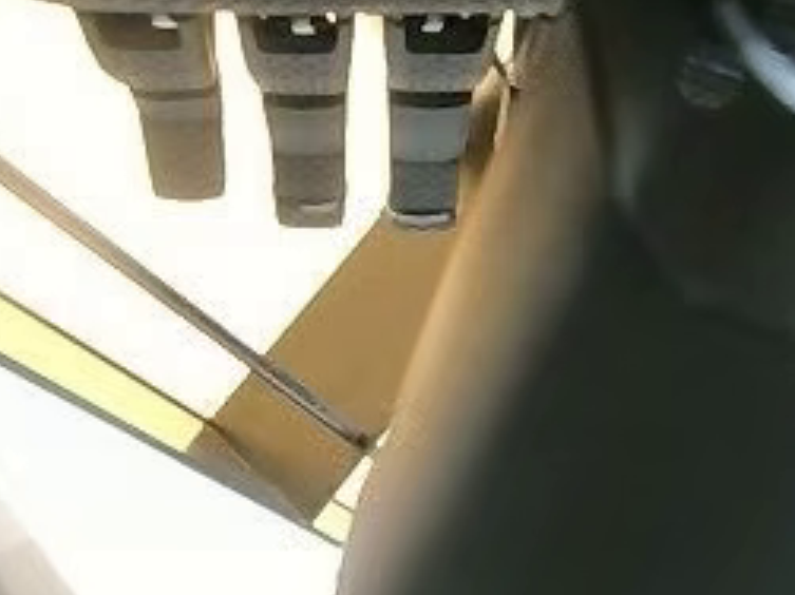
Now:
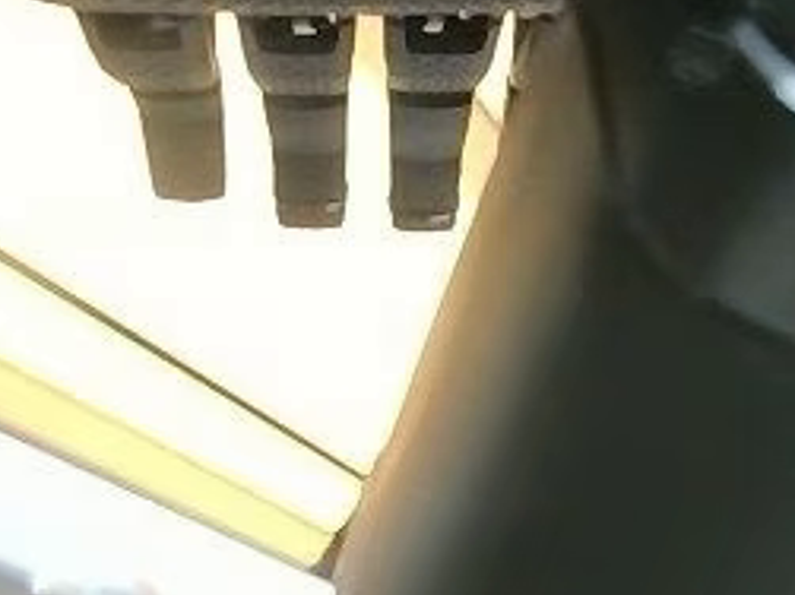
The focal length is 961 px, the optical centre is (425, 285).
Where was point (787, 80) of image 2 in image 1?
on the gripper
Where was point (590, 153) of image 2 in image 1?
on the gripper
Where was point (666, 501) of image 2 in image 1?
on the gripper
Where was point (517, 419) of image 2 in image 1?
on the gripper
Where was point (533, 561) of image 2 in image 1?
on the gripper
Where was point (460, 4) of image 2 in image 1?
on the gripper
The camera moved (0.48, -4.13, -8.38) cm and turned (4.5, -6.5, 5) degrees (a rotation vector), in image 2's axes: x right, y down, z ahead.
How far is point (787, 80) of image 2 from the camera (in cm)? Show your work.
In image 1: it moves with the camera, so can't triangulate
Depth by eye ≈ 5.2 cm
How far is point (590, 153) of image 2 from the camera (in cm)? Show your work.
In image 1: it moves with the camera, so can't triangulate
Depth by eye ≈ 5.8 cm
